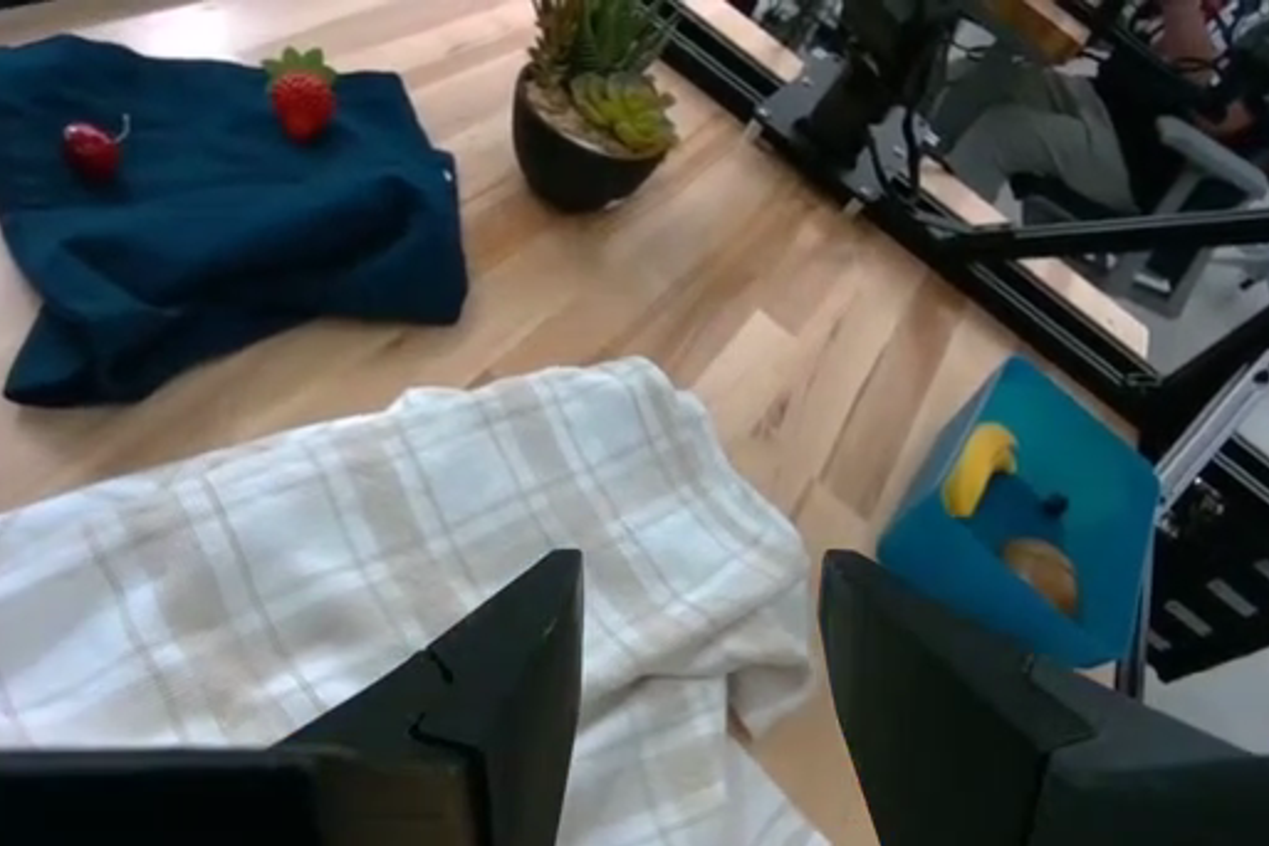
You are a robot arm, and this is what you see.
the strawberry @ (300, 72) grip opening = 3.8 cm.
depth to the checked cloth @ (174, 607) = 27.0 cm.
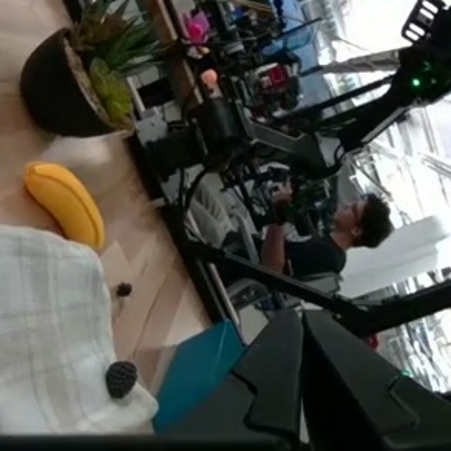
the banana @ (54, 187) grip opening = 3.5 cm.
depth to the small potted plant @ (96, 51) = 47.5 cm.
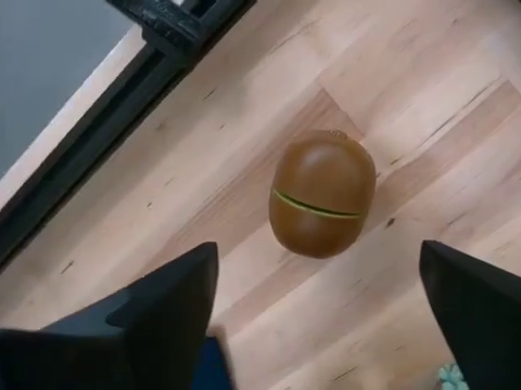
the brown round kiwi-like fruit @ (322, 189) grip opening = 4.9 cm.
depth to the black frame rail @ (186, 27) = 18.0 cm.
